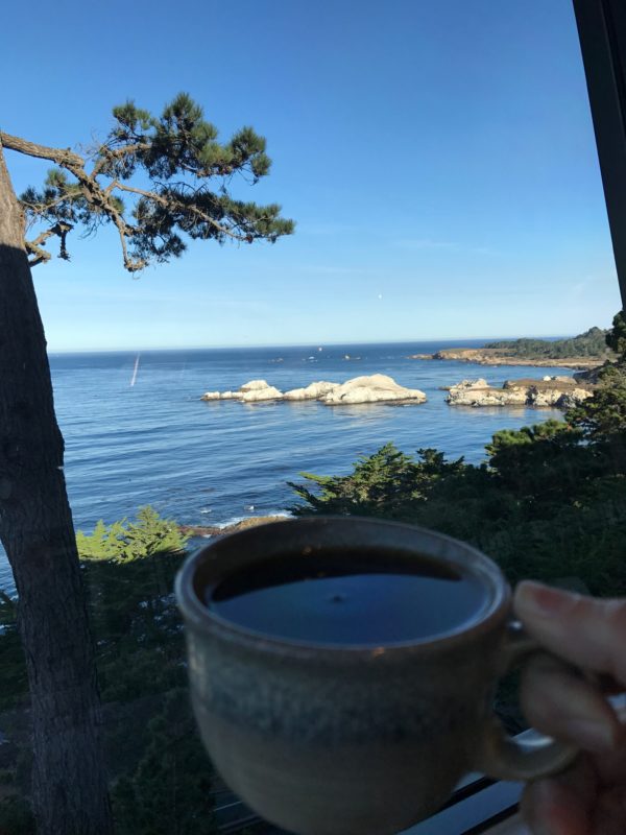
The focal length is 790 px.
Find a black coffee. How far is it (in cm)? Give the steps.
Pixel: (347, 599)
Edges: (206, 597), (485, 599)
Size in pixels = sqrt((485 - 206)^2 + (599 - 597)^2) = 279 px
Real size: about 8.8 cm
Distance from the camera = focal length * real size / size in pixels = 790 * 8.8 / 279 = 24.9 cm
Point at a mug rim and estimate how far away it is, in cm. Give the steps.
Pixel: (346, 650)
Edges: (177, 597), (509, 594)
Size in pixels = sqrt((509 - 177)^2 + (597 - 594)^2) = 332 px
Real size: about 9.7 cm
Distance from the camera = focal length * real size / size in pixels = 790 * 9.7 / 332 = 23.1 cm
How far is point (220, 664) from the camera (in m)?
0.225
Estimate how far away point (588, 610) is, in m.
0.245
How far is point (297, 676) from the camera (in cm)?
21.9
